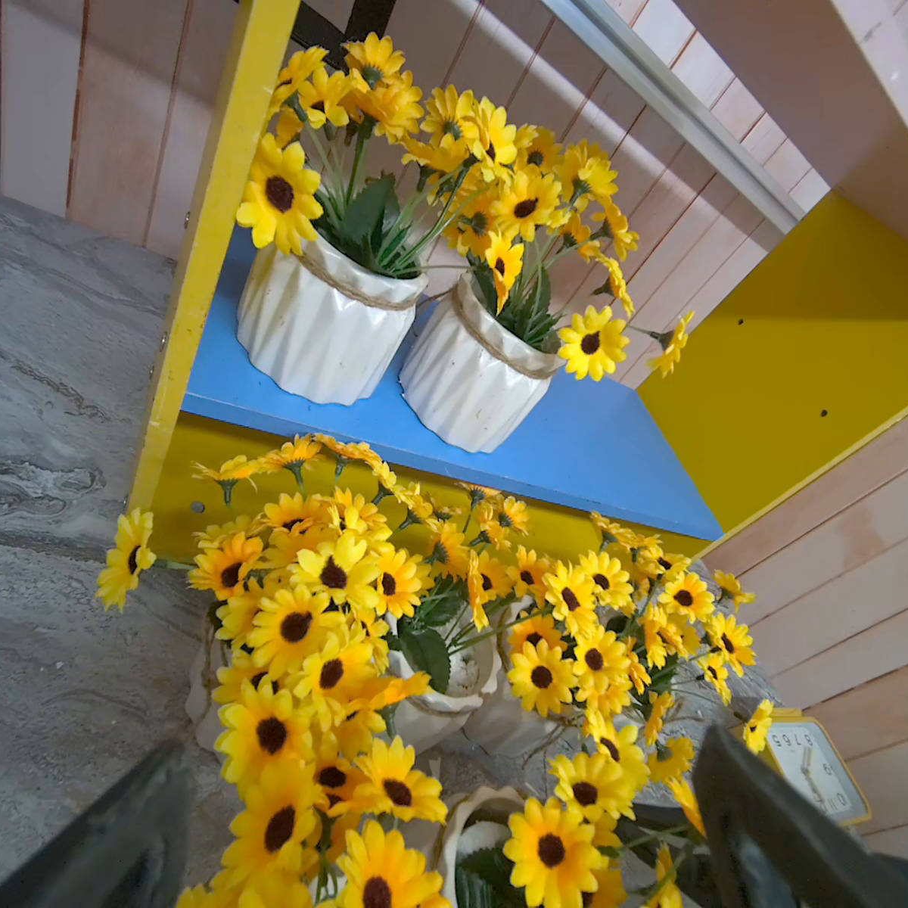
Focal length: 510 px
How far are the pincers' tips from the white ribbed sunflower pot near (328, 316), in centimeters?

21.0 centimeters

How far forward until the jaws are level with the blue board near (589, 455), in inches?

13.0 inches

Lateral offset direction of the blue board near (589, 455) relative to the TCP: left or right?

right

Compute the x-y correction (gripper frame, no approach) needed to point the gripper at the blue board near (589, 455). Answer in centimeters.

right: 12.6 centimeters, then down: 10.4 centimeters

